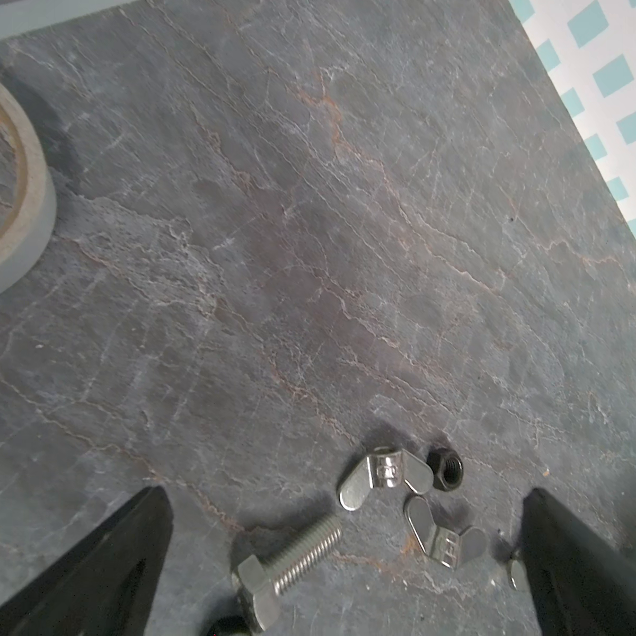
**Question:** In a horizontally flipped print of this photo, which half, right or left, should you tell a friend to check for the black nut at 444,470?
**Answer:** left

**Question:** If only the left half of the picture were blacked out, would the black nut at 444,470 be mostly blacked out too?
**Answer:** no

